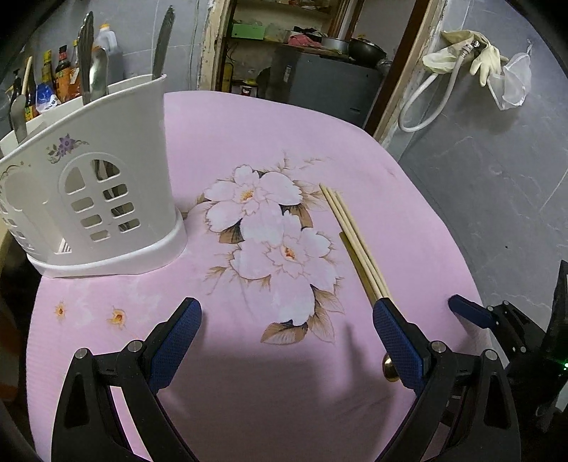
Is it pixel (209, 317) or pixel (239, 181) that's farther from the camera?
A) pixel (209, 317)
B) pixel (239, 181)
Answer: B
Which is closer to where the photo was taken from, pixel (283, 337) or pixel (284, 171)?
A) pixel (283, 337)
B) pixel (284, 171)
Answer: A
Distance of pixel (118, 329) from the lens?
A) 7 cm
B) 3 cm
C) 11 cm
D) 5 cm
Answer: C
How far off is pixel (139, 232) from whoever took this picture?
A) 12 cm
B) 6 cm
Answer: A
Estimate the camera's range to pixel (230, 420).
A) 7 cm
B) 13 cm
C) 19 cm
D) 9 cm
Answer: D
